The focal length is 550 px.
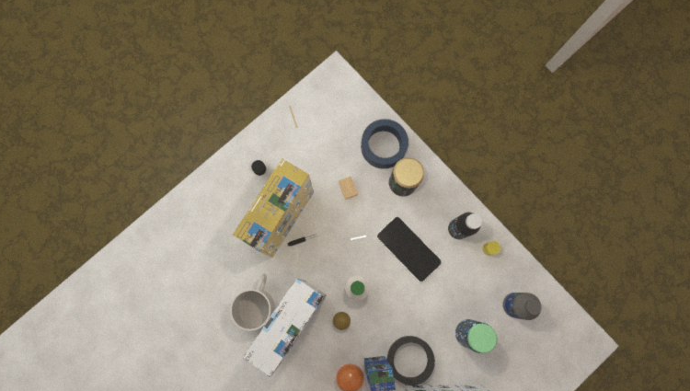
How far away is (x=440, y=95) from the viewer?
2.213 metres

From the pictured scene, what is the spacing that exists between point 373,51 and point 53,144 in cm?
131.8

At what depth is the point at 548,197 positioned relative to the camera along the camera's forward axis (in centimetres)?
215.0

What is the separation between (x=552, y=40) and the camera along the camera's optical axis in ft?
7.400

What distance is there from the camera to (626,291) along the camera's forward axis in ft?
6.871

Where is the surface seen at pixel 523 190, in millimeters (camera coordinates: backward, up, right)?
(-2153, 18, 691)

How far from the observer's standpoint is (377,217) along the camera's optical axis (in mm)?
1283

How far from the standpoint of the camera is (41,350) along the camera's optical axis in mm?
1227

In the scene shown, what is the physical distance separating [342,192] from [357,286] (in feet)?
0.782

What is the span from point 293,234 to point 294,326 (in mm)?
296

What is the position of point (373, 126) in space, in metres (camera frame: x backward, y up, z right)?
(-1.268, 0.158, 0.064)

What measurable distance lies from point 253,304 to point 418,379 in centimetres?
39.5

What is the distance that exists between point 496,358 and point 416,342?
18.4cm

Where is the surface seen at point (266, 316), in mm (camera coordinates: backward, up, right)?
(-1240, -271, -176)

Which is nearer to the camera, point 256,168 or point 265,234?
point 265,234

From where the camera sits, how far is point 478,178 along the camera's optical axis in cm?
215.9

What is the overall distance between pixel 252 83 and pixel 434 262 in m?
1.266

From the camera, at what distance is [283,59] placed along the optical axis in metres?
2.232

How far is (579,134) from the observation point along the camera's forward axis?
86.29 inches
